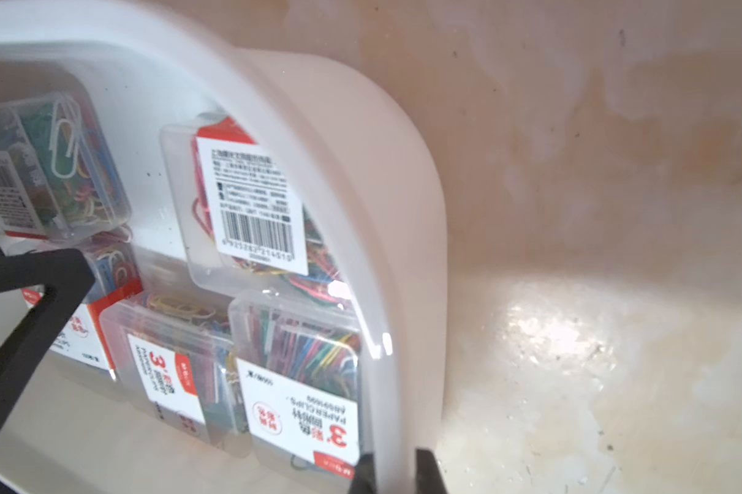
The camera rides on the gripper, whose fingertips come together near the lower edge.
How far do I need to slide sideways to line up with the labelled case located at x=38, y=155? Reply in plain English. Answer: I need to move sideways to line up with the labelled case located at x=38, y=155, and the move is 13.4 centimeters left.
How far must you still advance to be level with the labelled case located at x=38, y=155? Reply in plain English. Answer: Looking down the gripper's axis, the fingertips are behind the labelled case located at x=38, y=155 by 9.0 centimeters.
